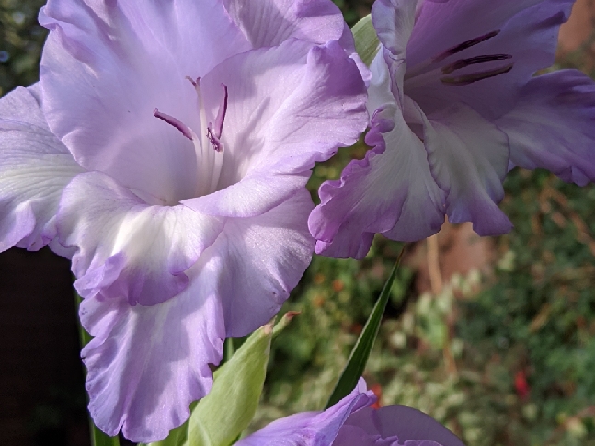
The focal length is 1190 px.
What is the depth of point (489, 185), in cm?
25.5
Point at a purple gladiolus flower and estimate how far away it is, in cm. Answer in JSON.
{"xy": [468, 64], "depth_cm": 27.1}
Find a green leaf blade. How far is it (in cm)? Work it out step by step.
Pixel: (365, 343)
Opposite edges: (333, 405), (405, 247)
Size in pixels = √((405 − 333)² + (405 − 247)²) = 174 px
Physical size ≈ 4.5 cm
Distance = focal length × physical size / size in pixels = 1190 × 4.5 / 174 = 30.8 cm
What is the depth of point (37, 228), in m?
0.238
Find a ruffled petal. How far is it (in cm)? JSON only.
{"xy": [131, 69], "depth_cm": 24.8}
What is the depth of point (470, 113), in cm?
26.7
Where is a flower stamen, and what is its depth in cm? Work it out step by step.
Pixel: (203, 139)
Opposite edges: (194, 78), (211, 192)
Size in pixels = √((211 − 194)² + (192 − 78)²) = 115 px
Physical size ≈ 2.5 cm
Distance = focal length × physical size / size in pixels = 1190 × 2.5 / 115 = 25.9 cm
